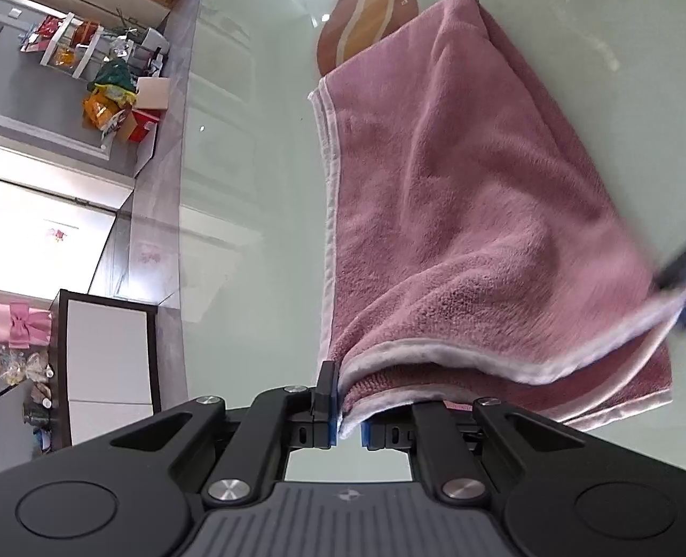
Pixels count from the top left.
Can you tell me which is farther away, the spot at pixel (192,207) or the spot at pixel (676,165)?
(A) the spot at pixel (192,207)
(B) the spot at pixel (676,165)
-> A
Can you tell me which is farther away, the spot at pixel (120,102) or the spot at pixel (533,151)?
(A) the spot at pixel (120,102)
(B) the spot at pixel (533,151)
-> A
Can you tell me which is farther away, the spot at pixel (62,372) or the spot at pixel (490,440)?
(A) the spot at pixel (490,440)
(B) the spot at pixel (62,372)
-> B
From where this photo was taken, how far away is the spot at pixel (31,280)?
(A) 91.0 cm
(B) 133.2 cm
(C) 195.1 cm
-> C
